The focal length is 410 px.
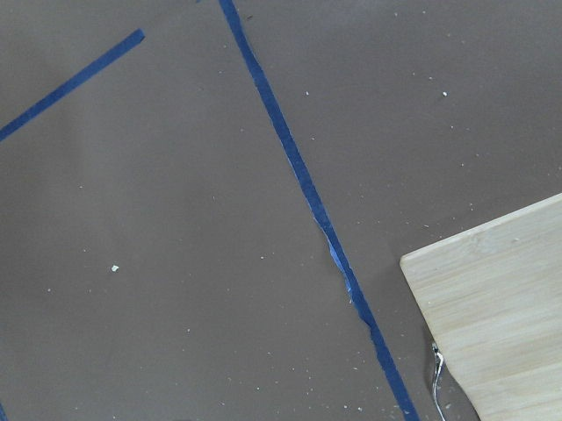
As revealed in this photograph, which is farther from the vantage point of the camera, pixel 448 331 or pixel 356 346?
pixel 356 346

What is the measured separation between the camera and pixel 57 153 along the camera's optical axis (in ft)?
1.20

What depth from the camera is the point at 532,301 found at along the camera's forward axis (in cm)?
24.7

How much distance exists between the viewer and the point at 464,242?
25.6cm

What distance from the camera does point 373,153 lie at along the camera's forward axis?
0.926ft

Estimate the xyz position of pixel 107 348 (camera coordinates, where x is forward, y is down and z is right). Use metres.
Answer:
(0.371, 0.128, -0.159)

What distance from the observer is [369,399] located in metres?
0.30

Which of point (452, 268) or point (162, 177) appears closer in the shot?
point (452, 268)

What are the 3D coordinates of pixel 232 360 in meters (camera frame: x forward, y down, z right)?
(0.332, 0.124, -0.041)

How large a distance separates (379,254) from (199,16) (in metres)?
0.23

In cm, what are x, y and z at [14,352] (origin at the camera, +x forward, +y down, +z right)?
(40.7, 14.4, -26.9)

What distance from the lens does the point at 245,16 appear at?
30.0 centimetres

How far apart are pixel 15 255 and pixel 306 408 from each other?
1.012 feet

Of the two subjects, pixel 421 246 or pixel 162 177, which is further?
pixel 162 177

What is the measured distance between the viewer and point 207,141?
1.048 ft

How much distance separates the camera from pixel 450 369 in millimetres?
264

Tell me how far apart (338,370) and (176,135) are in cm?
22.2

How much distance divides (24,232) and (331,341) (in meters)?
0.30

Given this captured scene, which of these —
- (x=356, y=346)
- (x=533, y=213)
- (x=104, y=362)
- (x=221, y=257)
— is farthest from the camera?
(x=104, y=362)

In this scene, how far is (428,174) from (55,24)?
336 millimetres

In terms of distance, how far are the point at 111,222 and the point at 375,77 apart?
9.79 inches

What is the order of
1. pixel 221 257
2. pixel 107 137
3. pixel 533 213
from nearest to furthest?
pixel 533 213 → pixel 221 257 → pixel 107 137

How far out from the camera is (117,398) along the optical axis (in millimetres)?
373
